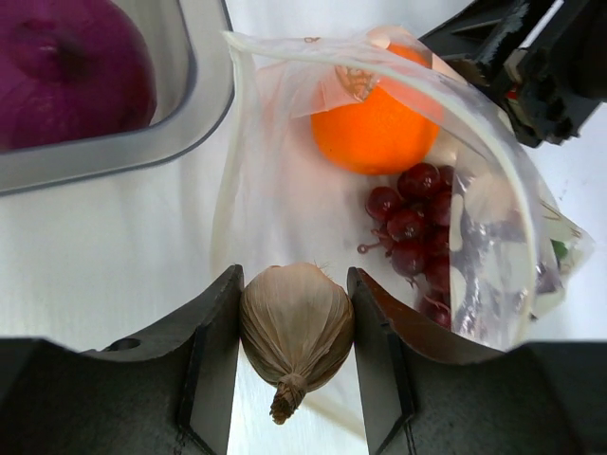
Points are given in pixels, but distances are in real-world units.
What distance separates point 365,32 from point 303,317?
0.239 metres

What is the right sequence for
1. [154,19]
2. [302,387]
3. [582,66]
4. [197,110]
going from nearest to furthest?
[302,387]
[197,110]
[582,66]
[154,19]

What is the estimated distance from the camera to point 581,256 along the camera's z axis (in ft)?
0.748

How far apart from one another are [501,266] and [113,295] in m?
0.205

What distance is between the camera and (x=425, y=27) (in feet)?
0.990

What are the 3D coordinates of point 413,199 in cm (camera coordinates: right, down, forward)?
(7.1, -2.1, 24.3)

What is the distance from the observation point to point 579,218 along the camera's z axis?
35.8cm

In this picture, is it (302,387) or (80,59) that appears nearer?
(302,387)

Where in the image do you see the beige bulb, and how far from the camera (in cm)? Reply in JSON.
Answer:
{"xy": [296, 331], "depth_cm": 10.9}

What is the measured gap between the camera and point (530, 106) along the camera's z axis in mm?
194

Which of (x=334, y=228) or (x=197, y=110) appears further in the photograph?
(x=334, y=228)

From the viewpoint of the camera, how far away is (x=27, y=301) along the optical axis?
0.176 metres

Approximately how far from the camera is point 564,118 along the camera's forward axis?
20.5cm

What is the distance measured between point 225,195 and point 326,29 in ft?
0.475

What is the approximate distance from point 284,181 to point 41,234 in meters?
0.134

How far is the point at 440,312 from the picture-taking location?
234 mm

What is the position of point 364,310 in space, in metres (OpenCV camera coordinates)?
(0.019, 0.025, 0.115)

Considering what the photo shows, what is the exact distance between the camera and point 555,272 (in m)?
0.194
